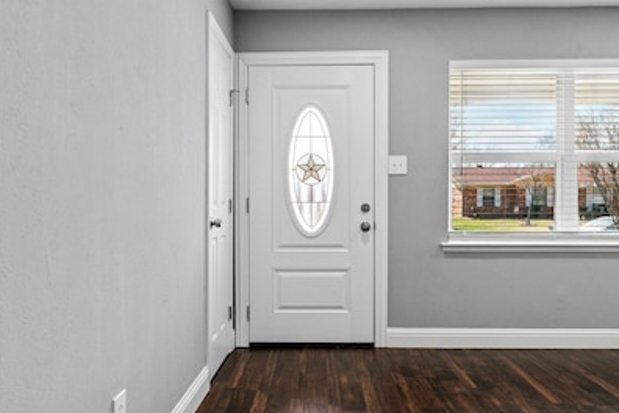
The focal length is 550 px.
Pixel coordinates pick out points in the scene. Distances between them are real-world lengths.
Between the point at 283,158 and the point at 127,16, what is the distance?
2.19 metres

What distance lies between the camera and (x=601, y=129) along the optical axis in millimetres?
3958

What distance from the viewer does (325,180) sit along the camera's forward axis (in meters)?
3.94

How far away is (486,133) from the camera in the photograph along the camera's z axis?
3.98m

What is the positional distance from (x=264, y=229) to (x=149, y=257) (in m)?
1.95

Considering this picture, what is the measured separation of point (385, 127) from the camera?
3896 millimetres

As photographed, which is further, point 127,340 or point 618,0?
point 618,0

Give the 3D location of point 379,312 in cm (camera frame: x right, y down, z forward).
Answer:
(50, 76, 391)

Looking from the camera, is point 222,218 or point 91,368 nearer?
point 91,368

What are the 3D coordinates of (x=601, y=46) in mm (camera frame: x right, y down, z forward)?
(2075, -1140, 3904)

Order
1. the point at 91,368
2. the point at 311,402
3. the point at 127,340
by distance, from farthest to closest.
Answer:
the point at 311,402 → the point at 127,340 → the point at 91,368

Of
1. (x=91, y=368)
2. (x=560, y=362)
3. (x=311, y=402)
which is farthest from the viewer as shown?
(x=560, y=362)

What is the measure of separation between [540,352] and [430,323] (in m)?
0.76

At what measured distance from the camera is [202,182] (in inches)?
114

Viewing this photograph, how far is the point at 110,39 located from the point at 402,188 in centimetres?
263

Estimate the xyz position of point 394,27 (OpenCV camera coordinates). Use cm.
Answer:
(61, -129, 393)

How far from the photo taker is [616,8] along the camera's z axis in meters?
3.90

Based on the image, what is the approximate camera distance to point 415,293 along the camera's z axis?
3.93m

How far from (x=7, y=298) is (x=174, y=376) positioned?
1.34 metres

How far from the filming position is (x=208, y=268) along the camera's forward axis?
2.99 m

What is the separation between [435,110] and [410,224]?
836 mm

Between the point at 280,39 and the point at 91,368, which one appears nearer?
the point at 91,368

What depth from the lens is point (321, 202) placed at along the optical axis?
156 inches
